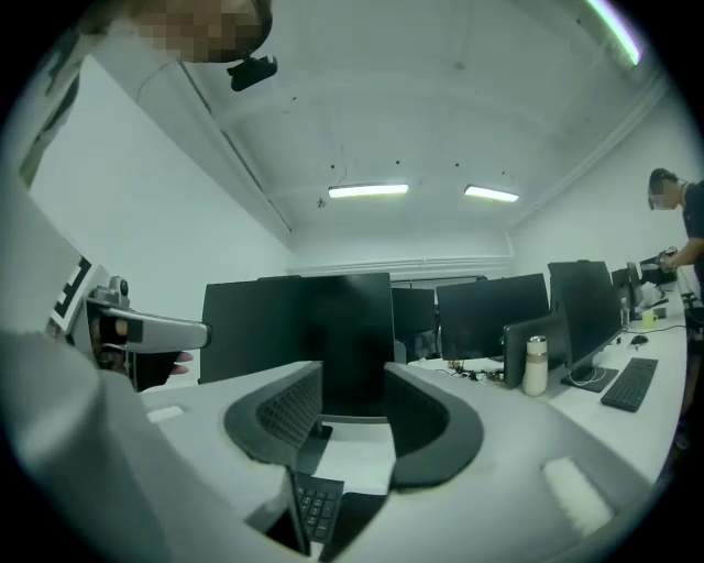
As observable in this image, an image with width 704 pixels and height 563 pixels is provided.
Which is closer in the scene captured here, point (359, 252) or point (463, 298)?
point (463, 298)

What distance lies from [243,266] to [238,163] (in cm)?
155.8

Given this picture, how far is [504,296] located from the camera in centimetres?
64.5

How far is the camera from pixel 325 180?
2733 mm

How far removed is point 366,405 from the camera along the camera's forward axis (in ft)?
0.96

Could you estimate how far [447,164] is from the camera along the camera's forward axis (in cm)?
230.3

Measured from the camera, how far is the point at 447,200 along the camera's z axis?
10.046ft

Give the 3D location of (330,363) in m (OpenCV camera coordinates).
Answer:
(-0.043, 0.172, 0.325)

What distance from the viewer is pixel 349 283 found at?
364 millimetres

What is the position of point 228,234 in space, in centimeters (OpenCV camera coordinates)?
(-144.0, -54.5, 165.5)

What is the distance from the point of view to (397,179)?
272.0 centimetres

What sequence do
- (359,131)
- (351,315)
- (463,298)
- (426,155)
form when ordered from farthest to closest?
(426,155) > (359,131) > (463,298) > (351,315)

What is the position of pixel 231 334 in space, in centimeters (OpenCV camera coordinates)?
(-31.0, 13.9, 36.7)

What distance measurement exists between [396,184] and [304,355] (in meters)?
2.54

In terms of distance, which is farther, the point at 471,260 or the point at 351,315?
the point at 471,260

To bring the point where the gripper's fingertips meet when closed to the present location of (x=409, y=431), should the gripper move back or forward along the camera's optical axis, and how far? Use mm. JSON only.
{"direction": "back", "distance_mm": 36}

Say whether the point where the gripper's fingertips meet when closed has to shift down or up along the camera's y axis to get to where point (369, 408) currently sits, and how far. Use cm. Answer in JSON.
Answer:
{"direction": "down", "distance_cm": 20.8}

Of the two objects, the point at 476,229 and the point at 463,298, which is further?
the point at 476,229

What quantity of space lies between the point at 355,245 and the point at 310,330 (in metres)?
3.32

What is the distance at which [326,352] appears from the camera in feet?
1.09

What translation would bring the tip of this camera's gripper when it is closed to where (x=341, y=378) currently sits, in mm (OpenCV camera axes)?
(-13, 148, 208)

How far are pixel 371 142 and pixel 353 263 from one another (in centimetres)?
213.3

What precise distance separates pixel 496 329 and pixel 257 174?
11.716 feet

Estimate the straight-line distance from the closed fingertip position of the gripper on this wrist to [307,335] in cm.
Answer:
26.3

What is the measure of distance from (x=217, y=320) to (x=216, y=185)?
6.373 feet

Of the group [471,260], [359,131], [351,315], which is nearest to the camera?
[351,315]

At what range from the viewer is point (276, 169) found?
241.0 centimetres
